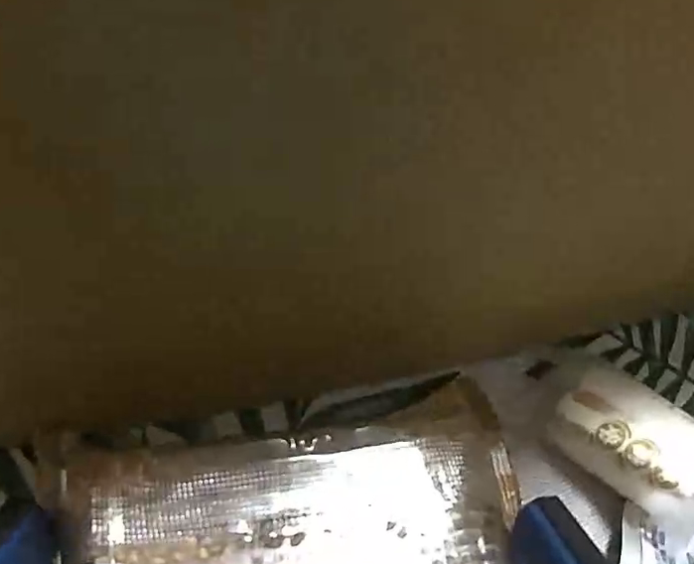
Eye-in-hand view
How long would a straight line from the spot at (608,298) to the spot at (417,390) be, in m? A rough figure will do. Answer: 0.05m or so.
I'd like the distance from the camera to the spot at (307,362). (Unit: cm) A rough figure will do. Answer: Somewhere near 13cm.
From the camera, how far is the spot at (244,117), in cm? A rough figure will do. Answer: The depth is 7cm.
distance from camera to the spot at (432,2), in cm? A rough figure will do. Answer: About 7cm from the camera.
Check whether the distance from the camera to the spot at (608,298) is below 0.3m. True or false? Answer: True.
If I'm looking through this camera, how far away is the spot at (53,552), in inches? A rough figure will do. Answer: 4in from the camera.
